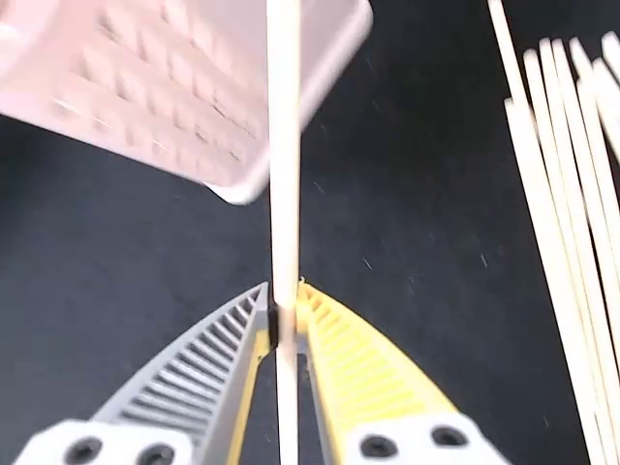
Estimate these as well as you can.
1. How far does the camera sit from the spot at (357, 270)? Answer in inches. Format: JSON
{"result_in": 9}
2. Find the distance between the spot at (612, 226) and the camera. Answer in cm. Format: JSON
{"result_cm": 20}
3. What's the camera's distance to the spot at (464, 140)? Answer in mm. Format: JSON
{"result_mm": 229}
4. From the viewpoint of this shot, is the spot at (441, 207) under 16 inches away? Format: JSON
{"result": true}
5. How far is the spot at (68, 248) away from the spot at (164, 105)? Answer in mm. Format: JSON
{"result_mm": 196}
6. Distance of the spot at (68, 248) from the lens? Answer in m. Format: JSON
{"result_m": 0.33}
